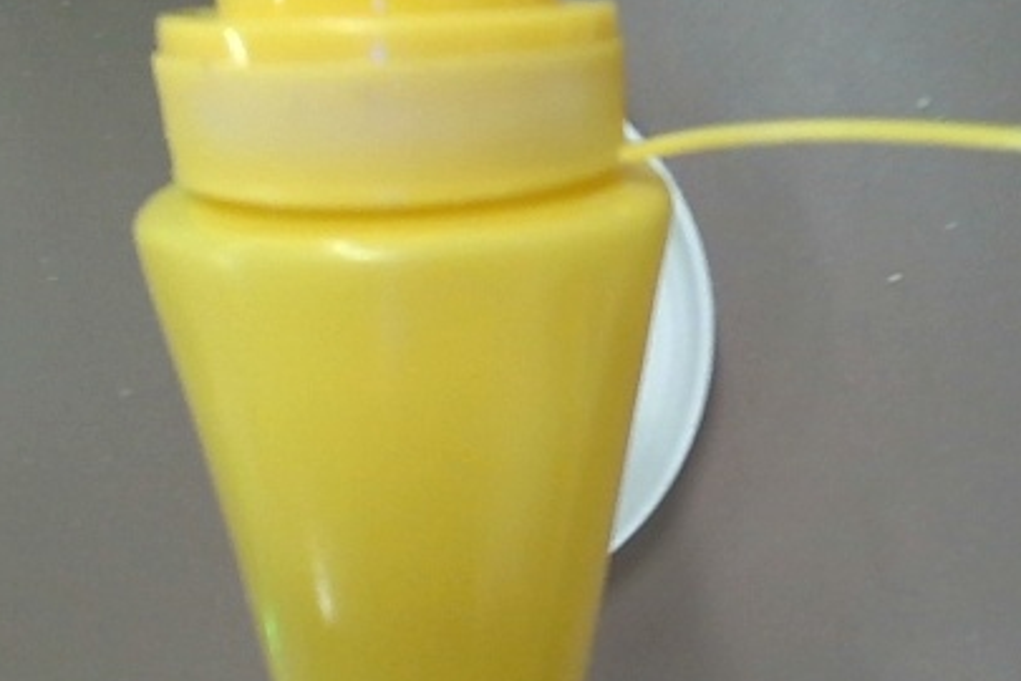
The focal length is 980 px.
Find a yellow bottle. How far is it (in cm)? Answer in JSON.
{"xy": [399, 248], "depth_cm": 6.5}
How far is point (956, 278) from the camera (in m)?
0.32
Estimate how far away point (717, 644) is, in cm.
35.0
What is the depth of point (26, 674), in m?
0.43
